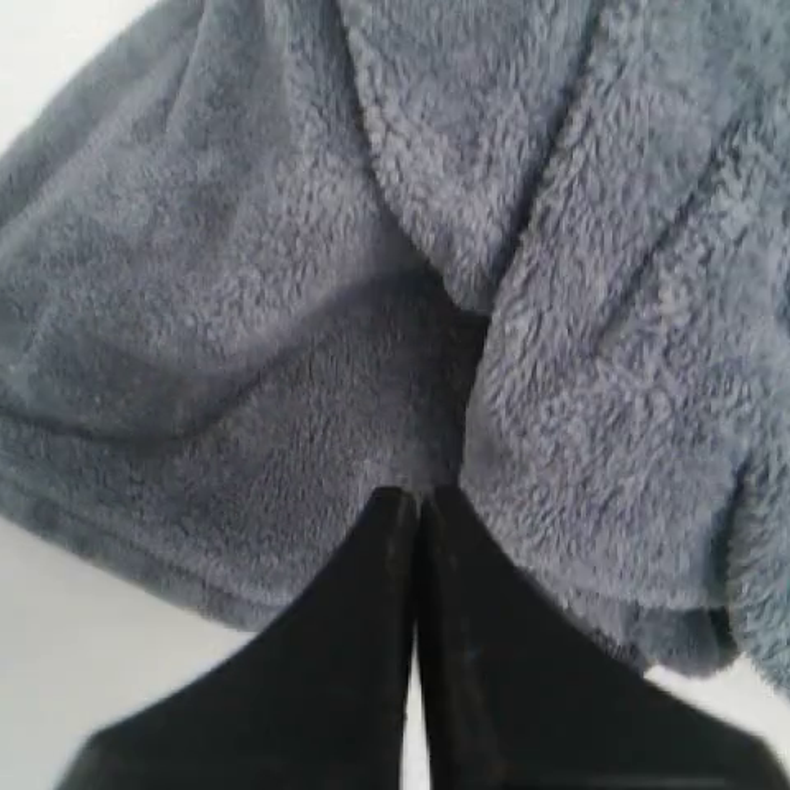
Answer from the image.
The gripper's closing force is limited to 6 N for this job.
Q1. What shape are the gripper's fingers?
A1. They are wedge-shaped, narrowing toward their tips.

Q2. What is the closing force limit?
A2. The closing force limit is 6 N.

Q3. How far are the fingers' ends from the towel located at (540, 297)?
A3. 2.7 inches

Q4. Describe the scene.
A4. A fuzzy, grey-blue cloth lies rumpled and folded on a plain white surface. Two dark gripper fingers reach in from the bottom of the view, with their tips over the cloth.

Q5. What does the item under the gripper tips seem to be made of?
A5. It seems to be made of a soft, fluffy fabric with a plush pile.

